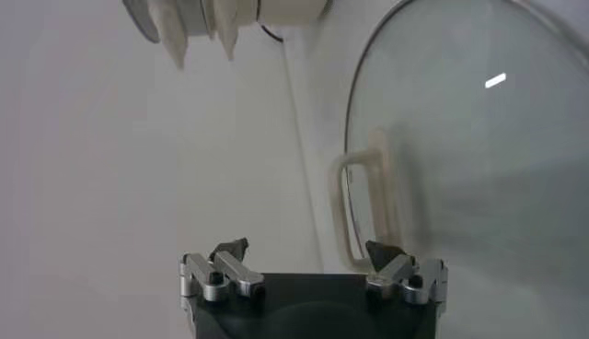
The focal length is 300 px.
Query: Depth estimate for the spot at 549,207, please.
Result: About 14.4cm.
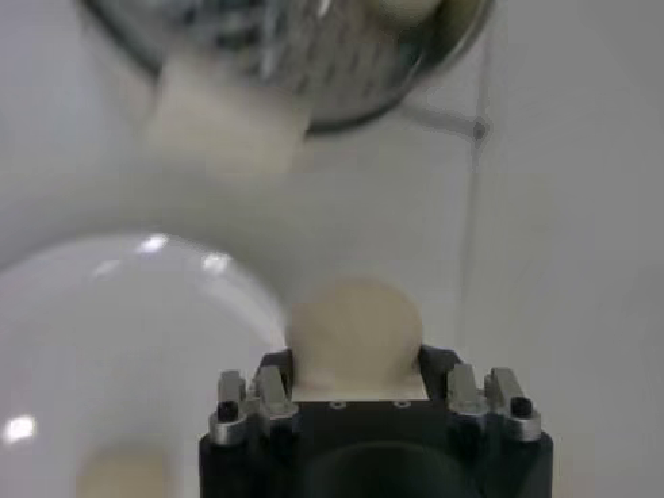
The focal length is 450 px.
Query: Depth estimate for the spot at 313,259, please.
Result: About 47.5cm.
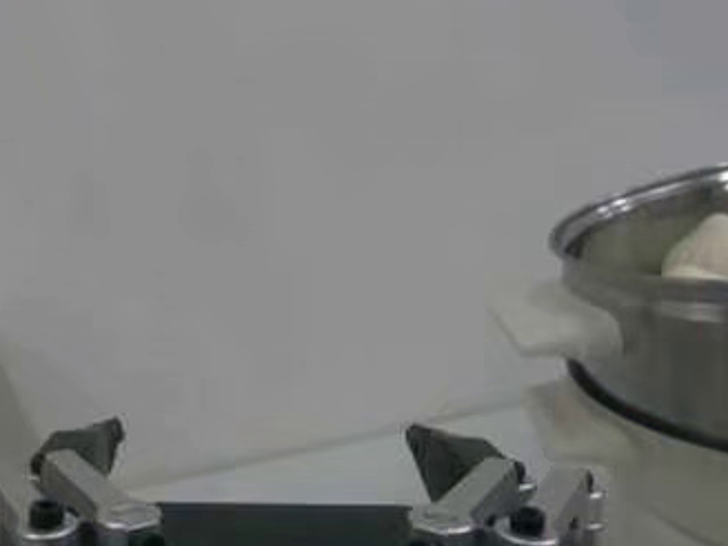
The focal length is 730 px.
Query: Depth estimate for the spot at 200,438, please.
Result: About 71.1cm.
